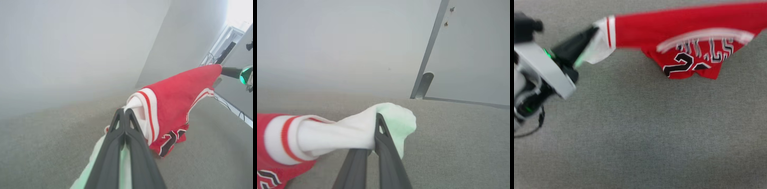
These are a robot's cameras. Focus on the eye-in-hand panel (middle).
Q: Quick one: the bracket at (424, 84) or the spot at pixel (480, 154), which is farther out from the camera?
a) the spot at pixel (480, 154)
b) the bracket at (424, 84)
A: b)
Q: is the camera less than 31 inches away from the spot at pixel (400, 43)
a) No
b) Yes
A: b)
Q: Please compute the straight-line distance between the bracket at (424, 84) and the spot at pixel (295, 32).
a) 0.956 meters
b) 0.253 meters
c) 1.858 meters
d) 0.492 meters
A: d)
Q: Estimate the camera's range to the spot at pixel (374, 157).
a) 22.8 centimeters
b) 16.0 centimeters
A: a)
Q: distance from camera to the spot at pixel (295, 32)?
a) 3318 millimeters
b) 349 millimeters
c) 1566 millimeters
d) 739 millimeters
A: b)
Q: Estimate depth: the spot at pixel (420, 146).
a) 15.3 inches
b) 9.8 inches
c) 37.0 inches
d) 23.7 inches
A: b)
